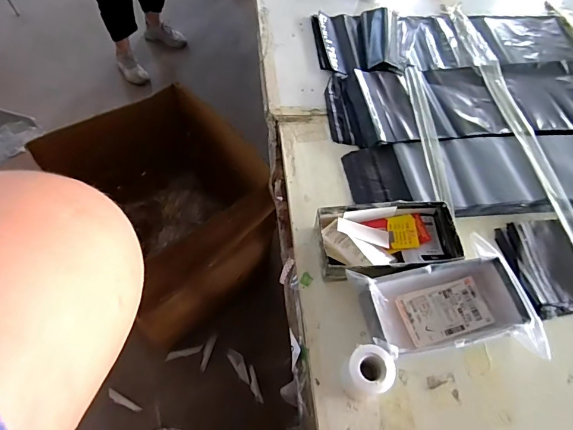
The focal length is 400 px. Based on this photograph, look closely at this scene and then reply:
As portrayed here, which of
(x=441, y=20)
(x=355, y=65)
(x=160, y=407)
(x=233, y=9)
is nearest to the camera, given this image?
(x=355, y=65)

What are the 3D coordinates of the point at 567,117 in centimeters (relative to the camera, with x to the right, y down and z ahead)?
(56.4, -19.5, 81.1)

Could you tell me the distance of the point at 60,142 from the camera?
3.589ft

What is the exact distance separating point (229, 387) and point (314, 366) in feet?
2.831

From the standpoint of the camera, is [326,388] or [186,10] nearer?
[326,388]

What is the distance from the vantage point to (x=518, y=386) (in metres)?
0.572

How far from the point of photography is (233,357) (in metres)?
1.362

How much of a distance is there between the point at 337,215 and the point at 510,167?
0.354 metres

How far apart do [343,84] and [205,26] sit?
5.562ft

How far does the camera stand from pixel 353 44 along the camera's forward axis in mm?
895

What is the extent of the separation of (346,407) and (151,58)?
76.02 inches

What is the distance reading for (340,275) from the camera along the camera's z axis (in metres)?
0.604

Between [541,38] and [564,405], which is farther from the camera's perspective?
[541,38]

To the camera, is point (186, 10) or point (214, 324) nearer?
point (214, 324)

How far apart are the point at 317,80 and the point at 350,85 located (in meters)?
0.075

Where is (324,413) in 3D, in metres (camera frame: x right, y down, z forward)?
(0.052, 0.267, 0.543)

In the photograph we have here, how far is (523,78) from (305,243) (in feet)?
2.021

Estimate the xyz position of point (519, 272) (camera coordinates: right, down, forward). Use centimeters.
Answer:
(38.1, 9.4, 66.0)

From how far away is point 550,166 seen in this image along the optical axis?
745 millimetres

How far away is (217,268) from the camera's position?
1194 millimetres

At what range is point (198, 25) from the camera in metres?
2.237

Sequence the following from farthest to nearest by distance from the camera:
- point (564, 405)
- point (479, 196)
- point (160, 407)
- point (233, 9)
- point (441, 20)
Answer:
1. point (233, 9)
2. point (160, 407)
3. point (441, 20)
4. point (479, 196)
5. point (564, 405)

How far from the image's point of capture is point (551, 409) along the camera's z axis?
1.827ft
